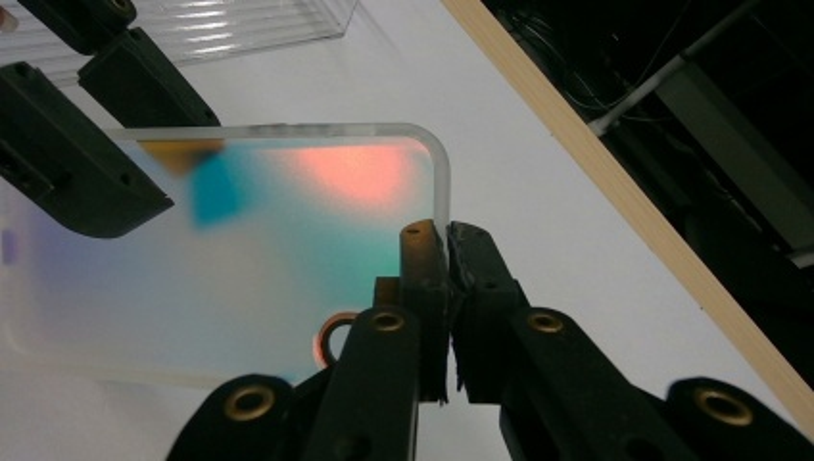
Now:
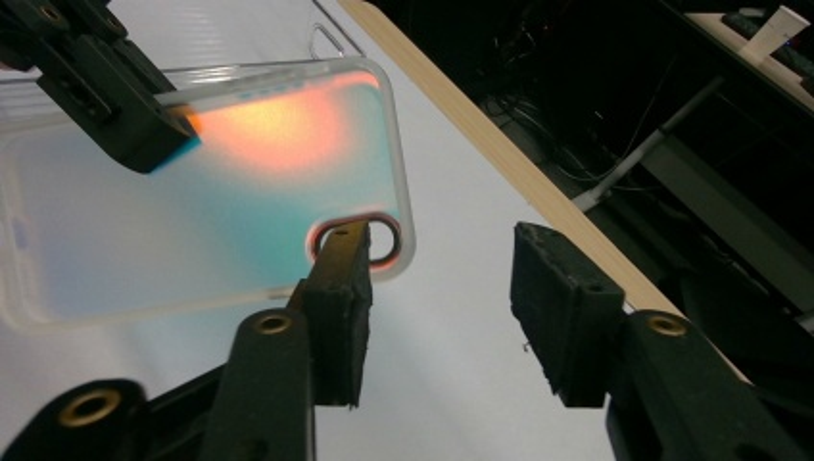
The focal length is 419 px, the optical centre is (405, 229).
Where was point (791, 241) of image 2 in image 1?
[798, 179]
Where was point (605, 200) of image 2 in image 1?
[612, 130]
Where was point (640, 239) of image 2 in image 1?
[643, 172]
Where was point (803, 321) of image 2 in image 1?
[795, 258]
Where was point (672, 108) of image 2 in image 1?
[697, 31]
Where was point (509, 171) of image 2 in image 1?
[531, 98]
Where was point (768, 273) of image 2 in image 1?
[768, 211]
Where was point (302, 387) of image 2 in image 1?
on the gripper
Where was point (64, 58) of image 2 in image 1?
moved
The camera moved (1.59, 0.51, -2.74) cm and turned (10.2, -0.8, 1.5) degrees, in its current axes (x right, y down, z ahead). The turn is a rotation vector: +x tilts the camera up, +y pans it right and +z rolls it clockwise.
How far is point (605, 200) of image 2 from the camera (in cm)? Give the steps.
In image 1: (612, 130)
Lens distortion: small
Without the rotation = (612, 130) rotated by (-10.2, 0.8, -1.5) degrees = (612, 201)
Disparity in x = 612 - 605 = 7 px, too small to triangulate
Depth by eye: about 174.1 cm
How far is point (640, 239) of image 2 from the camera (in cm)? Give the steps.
In image 1: (643, 172)
Lens distortion: small
Without the rotation = (643, 172) rotated by (-10.2, 0.8, -1.5) degrees = (648, 241)
Disparity in x = 648 - 640 = 8 px, too small to triangulate
Depth by eye: about 167.8 cm
